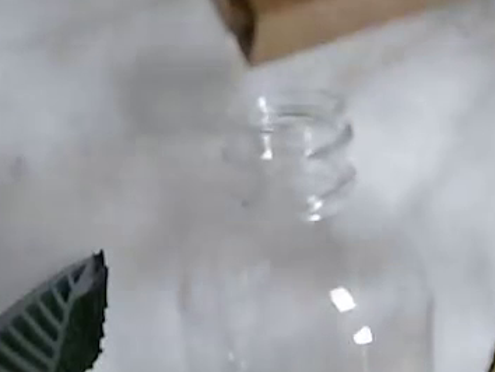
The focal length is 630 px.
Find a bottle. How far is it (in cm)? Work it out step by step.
Location: (292, 266)
Edges: (181, 303), (429, 303)
Size in pixels = 429 - 181 = 248 px
True size ~ 5.4 cm
Distance from the camera = focal length * true size / size in pixels = 630 * 5.4 / 248 = 13.7 cm
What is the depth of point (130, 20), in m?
0.11
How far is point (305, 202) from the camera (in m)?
0.13
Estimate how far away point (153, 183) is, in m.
0.12
